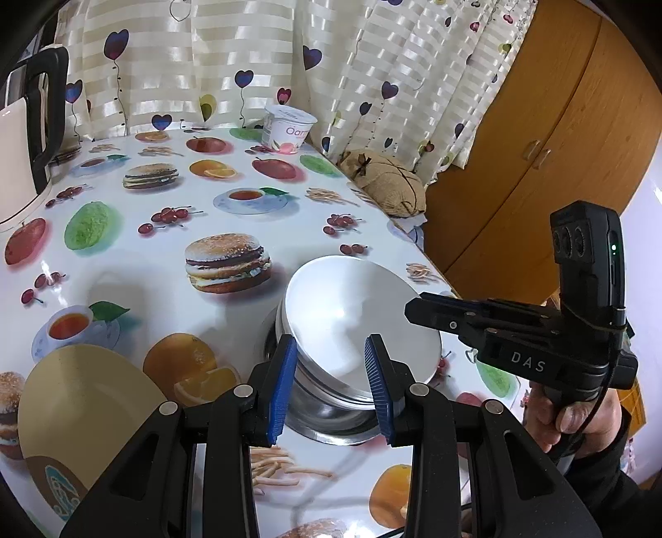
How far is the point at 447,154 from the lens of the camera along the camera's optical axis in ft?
2.716

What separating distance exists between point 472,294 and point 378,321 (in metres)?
1.001

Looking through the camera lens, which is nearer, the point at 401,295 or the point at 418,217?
the point at 401,295

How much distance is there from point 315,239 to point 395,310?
17.4 cm

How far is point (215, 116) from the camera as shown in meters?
0.459

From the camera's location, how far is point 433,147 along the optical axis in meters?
0.834

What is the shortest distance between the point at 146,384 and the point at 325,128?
609mm

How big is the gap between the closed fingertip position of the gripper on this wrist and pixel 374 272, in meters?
0.089

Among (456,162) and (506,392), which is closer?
(506,392)

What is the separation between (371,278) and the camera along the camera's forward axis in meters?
0.202

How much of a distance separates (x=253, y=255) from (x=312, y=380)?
0.575ft

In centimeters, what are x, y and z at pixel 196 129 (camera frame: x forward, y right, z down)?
(44.7, -30.0, -33.5)

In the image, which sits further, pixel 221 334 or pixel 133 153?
pixel 133 153

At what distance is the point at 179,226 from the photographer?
10.20 inches

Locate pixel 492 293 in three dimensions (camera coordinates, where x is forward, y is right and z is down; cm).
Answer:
(92.5, 70.0, 6.8)

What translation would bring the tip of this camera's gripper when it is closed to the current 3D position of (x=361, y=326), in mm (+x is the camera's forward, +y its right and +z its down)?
(66, 26, 4)

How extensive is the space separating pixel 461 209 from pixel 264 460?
108.3cm

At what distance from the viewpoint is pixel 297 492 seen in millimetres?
139

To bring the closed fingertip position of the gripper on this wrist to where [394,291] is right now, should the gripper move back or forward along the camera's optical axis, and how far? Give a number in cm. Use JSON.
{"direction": "forward", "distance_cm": 6.7}

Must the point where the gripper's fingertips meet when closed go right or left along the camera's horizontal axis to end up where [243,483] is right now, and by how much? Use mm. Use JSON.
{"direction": "left", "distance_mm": 20}

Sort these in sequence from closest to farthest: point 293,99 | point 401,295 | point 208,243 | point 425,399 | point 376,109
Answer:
point 425,399 < point 401,295 < point 208,243 < point 293,99 < point 376,109

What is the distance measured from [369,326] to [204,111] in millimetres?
568

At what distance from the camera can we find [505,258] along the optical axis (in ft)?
2.770

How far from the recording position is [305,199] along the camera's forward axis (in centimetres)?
39.2

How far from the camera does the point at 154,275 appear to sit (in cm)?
20.9

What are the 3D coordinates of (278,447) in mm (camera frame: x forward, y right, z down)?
(160, -38, 129)

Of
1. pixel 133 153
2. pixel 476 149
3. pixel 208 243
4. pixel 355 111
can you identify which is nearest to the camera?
pixel 208 243
